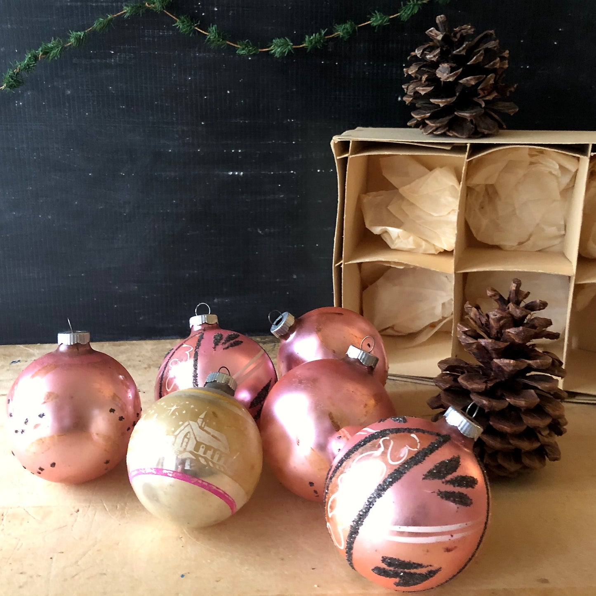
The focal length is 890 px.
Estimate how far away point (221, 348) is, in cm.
46.0
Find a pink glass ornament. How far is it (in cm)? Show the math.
Pixel: (408, 501)
Opposite edges: (382, 585), (450, 408)
Size in the image = sqrt((450 - 382)**2 + (585 - 408)**2) = 190 px
Actual size ~ 7.8 cm
Distance from the camera = focal length * actual size / size in the image = 890 * 7.8 / 190 = 36.5 cm
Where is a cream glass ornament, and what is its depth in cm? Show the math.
Pixel: (195, 455)
Opposite edges: (170, 521), (227, 375)
Size in the image = sqrt((227 - 170)**2 + (521 - 375)**2) = 157 px
Actual size ~ 6.8 cm
Distance from the camera = focal length * actual size / size in the image = 890 * 6.8 / 157 = 38.5 cm
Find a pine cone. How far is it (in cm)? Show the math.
Pixel: (507, 384)
Opposite edges: (491, 288), (520, 472)
Size in the image = sqrt((520 - 491)**2 + (472 - 288)**2) = 186 px
Actual size ~ 9.1 cm
Distance from the camera = focal length * actual size / size in the image = 890 * 9.1 / 186 = 43.5 cm
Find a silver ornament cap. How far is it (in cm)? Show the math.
Pixel: (463, 423)
Opposite edges: (446, 411), (479, 435)
Size in the image = sqrt((479 - 446)**2 + (435 - 411)**2) = 41 px
Actual size ~ 1.8 cm
Distance from the camera = focal length * actual size / size in the image = 890 * 1.8 / 41 = 39.1 cm
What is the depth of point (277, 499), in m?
0.440
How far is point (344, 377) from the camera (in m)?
0.425
